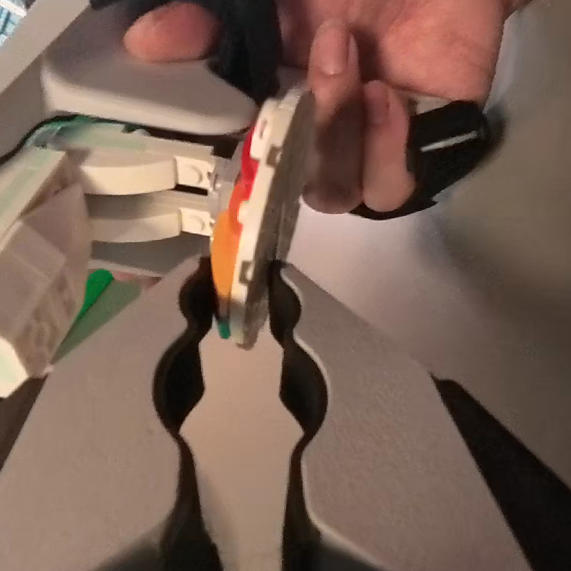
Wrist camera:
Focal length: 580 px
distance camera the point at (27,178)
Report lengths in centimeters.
around 12.8 cm
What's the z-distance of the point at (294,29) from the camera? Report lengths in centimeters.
around 18.1 cm
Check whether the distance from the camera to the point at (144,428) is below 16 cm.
yes
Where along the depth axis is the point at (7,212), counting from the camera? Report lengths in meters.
around 0.120 m
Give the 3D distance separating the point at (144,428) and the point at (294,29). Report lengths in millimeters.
around 140 mm
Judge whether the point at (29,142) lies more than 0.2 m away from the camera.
no
